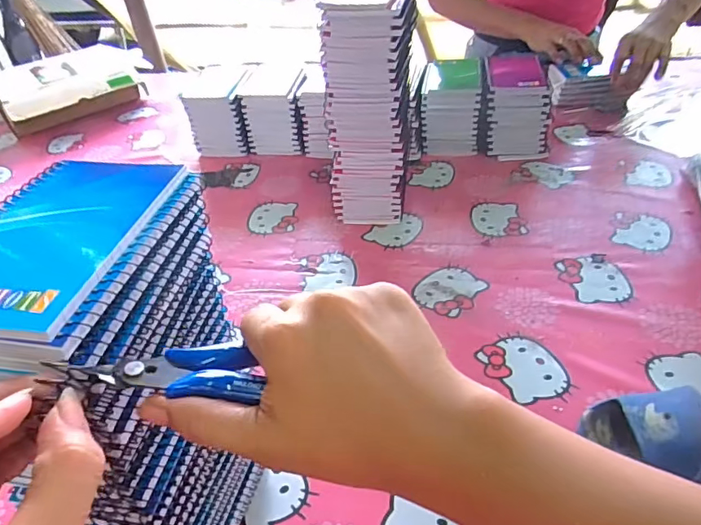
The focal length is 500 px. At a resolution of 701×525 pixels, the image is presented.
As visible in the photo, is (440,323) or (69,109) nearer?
(440,323)

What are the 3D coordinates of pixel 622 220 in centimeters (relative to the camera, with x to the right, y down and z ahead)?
(37.0, -5.7, 67.8)

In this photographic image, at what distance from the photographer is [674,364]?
0.494 meters

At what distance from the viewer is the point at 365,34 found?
0.565 m

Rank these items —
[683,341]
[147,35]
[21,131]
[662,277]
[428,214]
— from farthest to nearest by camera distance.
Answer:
[147,35]
[21,131]
[428,214]
[662,277]
[683,341]

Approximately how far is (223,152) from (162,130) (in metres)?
0.223

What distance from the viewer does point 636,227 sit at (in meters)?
0.665

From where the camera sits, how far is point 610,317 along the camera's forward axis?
549mm

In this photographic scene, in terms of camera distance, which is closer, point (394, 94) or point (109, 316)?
point (109, 316)

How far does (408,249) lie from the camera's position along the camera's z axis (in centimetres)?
66.3

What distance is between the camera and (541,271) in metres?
0.612

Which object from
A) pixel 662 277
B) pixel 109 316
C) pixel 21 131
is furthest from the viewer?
pixel 21 131

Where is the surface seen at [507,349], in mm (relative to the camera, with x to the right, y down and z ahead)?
(165, 91, 524)

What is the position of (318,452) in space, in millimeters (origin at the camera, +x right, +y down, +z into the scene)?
(-12, 70, 186)

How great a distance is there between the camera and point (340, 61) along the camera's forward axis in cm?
58.9

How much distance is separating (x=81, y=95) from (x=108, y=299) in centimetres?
97.8

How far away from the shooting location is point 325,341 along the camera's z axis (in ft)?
0.607

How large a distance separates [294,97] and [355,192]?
9.54 inches

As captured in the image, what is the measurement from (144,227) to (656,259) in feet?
1.962

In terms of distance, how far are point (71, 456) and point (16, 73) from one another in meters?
1.213

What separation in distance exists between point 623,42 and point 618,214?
0.365 metres

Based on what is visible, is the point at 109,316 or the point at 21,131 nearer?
the point at 109,316

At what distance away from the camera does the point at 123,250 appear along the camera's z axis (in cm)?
23.8
